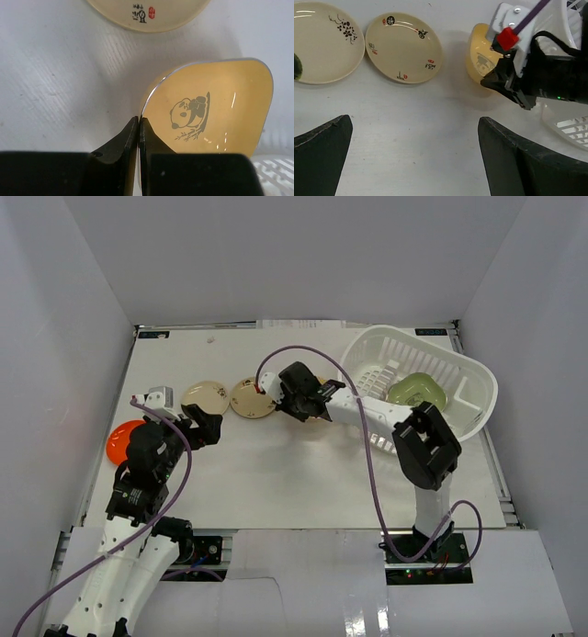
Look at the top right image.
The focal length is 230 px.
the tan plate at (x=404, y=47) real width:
6.1 inches
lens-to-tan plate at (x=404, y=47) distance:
17.5 inches
